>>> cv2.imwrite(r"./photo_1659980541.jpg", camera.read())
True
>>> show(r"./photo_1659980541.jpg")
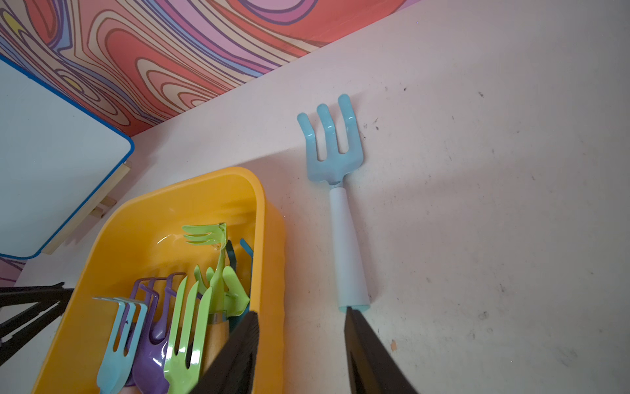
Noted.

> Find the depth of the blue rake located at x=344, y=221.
I'd estimate 20.3 cm.
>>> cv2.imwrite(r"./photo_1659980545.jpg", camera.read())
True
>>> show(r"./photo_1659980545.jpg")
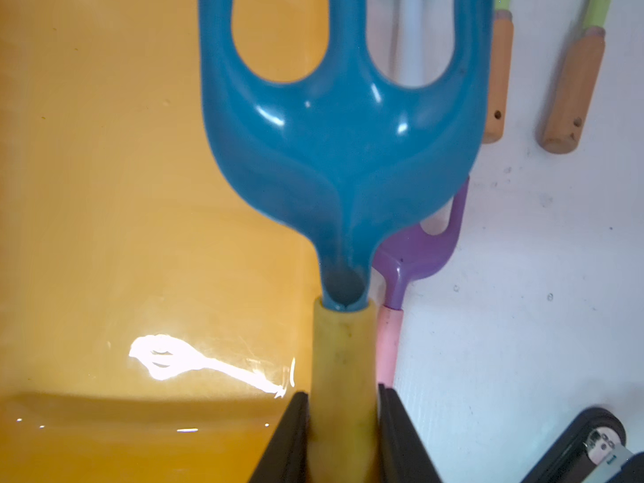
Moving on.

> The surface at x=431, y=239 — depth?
Its depth is about 20.5 cm.
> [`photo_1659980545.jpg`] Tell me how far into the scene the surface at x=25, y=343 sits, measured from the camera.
Estimated at 23.2 cm.
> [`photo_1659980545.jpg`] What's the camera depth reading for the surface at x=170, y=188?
Roughly 22.8 cm.
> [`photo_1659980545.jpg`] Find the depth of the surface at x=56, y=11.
Maybe 22.8 cm.
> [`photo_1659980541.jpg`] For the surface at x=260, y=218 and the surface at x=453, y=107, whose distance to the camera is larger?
It would be the surface at x=453, y=107.
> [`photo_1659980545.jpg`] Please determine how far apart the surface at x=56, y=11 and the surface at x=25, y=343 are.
The distance is about 22.0 cm.
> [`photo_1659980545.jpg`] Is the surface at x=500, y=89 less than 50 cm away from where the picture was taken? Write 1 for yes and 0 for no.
1
